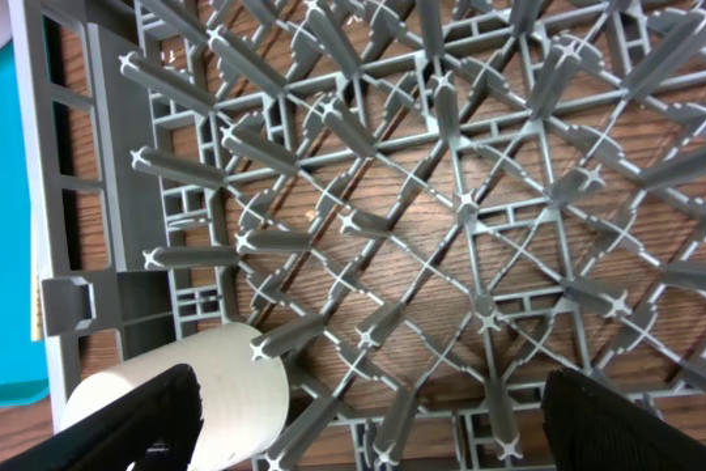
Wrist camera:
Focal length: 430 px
**whats the distance to the teal tray at (x=13, y=383) from the gripper fingers
a. 793 millimeters
b. 387 millimeters**
b. 387 millimeters

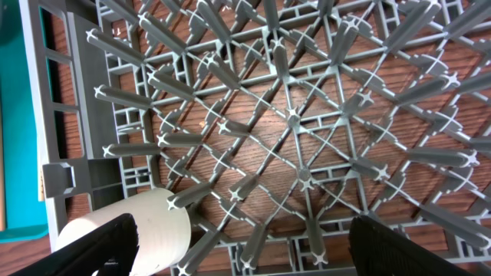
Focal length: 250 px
**whats the distance to the teal tray at (x=26, y=210) from the gripper fingers
a. 216 millimeters
b. 120 millimeters
c. 390 millimeters
d. 704 millimeters**
c. 390 millimeters

